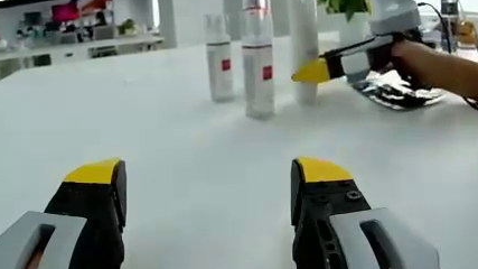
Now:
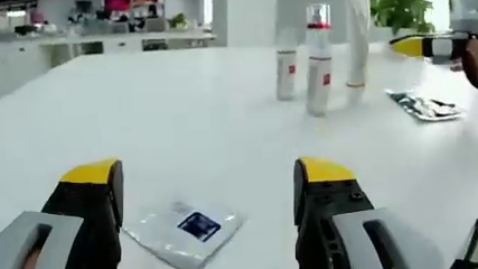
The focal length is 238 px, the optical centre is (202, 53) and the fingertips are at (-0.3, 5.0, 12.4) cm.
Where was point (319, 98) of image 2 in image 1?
[261, 96]
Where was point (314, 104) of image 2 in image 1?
[255, 105]
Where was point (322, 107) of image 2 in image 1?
[269, 106]
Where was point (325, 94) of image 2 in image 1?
[269, 91]
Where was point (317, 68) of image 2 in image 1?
[254, 60]
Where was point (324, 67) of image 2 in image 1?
[262, 58]
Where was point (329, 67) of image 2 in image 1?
[270, 58]
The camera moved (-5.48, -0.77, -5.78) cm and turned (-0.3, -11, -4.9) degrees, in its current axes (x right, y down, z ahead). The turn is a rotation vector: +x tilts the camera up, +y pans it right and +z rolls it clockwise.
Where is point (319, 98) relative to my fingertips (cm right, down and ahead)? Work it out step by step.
Same point in image 1: (261, 96)
Lens distortion: too large to triangulate
Estimated depth ≈ 30.1 cm
Right of the camera ≈ 16.4 cm
Down from the camera ≈ 6.3 cm
From the fingertips = (right, down, depth) − fingertips = (16.4, 6.3, 30.1) − (-0.3, 5.0, 12.4) = (16.7, 1.3, 17.7) cm
Would closing now pinch that exact spot? no
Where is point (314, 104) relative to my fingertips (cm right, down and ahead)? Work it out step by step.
Same point in image 1: (255, 105)
Lens distortion: too large to triangulate
Estimated depth ≈ 30.6 cm
Right of the camera ≈ 15.8 cm
Down from the camera ≈ 7.3 cm
From the fingertips = (right, down, depth) − fingertips = (15.8, 7.3, 30.6) − (-0.3, 5.0, 12.4) = (16.1, 2.3, 18.2) cm
Would closing now pinch that exact spot? no
